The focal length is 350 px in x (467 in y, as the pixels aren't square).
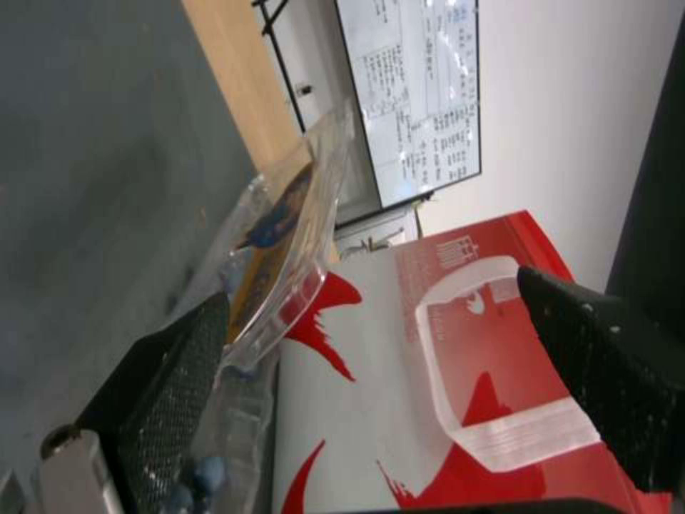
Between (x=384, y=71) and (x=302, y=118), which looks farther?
(x=302, y=118)

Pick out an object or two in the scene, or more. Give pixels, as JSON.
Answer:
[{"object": "raised lid", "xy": [300, 228]}]

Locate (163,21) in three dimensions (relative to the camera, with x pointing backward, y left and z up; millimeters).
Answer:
(-275, 141, 143)

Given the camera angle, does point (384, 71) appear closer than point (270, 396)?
No

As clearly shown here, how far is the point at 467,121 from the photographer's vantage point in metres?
2.696

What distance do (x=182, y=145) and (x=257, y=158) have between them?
16.1cm

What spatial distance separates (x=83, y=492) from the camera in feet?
0.197

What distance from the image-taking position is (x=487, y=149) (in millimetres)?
2861

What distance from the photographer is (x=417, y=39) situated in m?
2.317

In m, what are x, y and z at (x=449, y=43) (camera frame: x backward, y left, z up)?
(-2.348, -0.724, 1.104)

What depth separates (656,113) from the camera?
270.7 cm

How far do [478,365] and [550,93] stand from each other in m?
2.907

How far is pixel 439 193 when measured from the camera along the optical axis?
122.15 inches

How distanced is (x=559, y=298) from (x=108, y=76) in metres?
0.243

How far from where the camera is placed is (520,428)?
0.720 feet

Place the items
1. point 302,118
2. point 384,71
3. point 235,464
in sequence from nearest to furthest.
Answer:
point 235,464, point 384,71, point 302,118

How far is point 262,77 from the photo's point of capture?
506 millimetres

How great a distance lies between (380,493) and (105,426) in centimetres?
23.7
